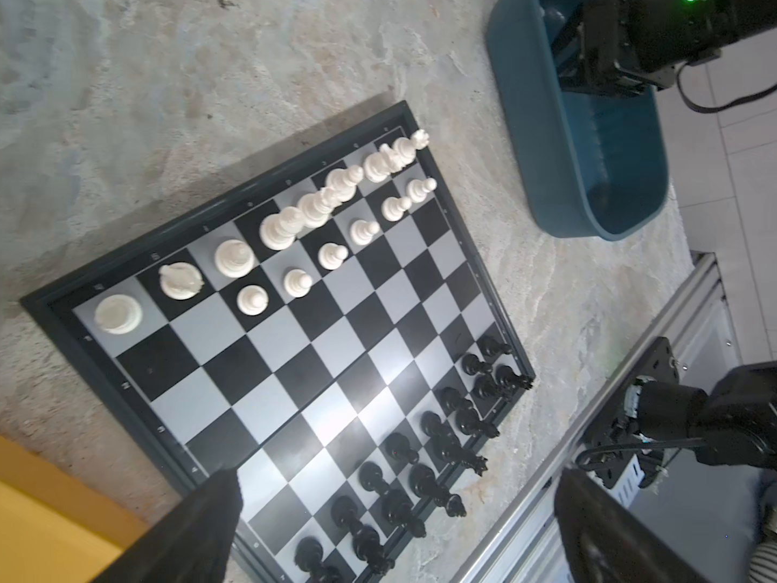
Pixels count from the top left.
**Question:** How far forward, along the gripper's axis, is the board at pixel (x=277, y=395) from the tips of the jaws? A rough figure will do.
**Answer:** 11cm

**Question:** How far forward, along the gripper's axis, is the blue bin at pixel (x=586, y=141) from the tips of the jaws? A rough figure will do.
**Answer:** 38cm

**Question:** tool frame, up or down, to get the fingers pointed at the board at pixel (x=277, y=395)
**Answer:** down

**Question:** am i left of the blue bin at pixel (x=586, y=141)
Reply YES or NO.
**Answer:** YES

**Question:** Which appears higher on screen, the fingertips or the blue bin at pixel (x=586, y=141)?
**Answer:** the blue bin at pixel (x=586, y=141)

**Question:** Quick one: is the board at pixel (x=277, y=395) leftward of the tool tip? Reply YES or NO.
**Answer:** YES

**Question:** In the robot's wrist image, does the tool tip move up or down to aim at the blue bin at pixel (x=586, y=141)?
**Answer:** up

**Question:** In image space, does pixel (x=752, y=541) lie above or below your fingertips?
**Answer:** below

